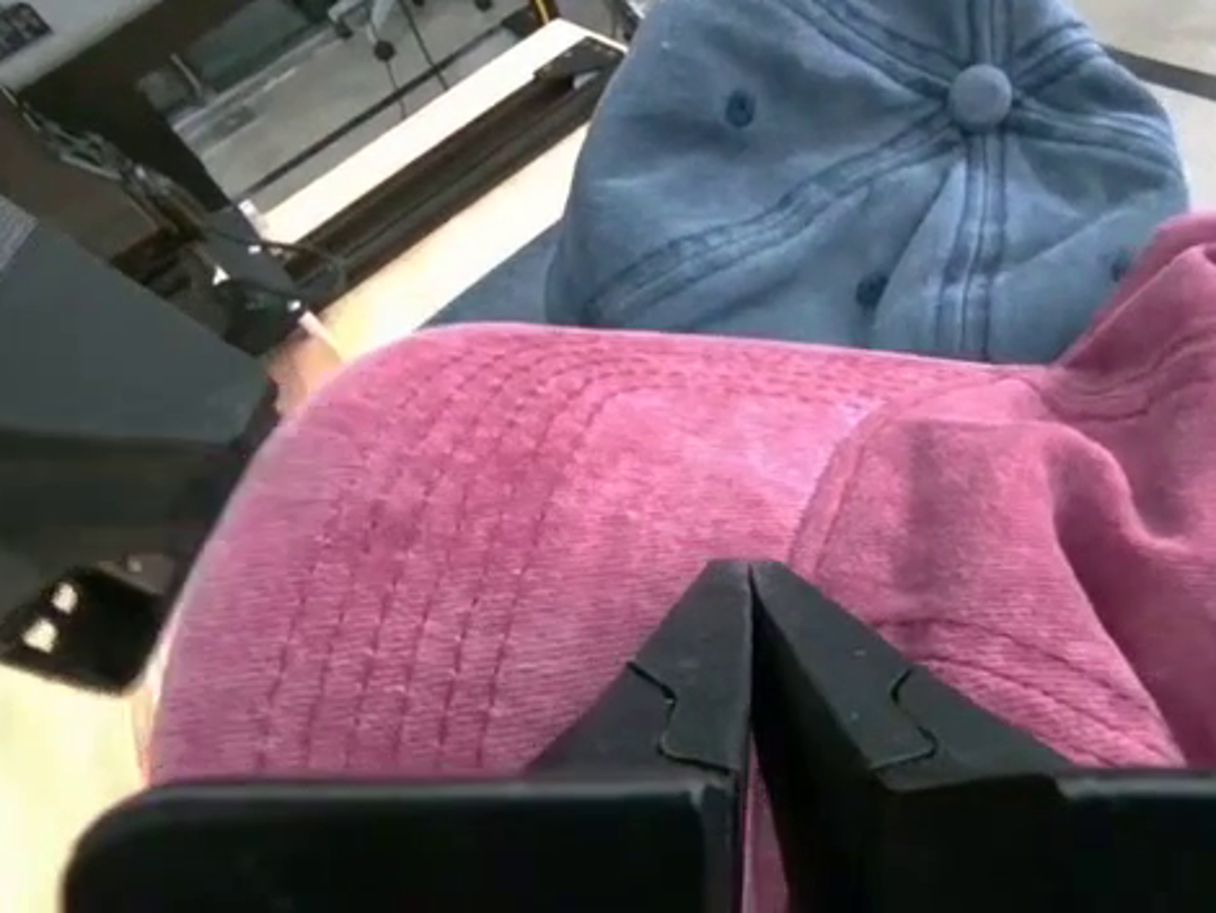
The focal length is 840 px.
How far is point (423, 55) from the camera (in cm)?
292.1
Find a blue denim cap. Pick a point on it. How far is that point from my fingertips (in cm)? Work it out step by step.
Where the fingertips would meet: pixel (756, 590), depth: about 10.9 cm
Blue denim cap: pixel (870, 161), depth: about 21.8 cm
Ahead = object depth - fingertip depth = 21.8 - 10.9 = 10.9 cm
Right of the fingertips: about 4.0 cm
Down from the fingertips: about -9.3 cm
Distance = sqrt(ahead^2 + right^2 + down^2) = sqrt(10.9^2 + 4.0^2 + (-9.3)^2) = 14.9 cm
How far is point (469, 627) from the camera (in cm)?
12.6
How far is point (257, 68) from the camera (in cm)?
318.6
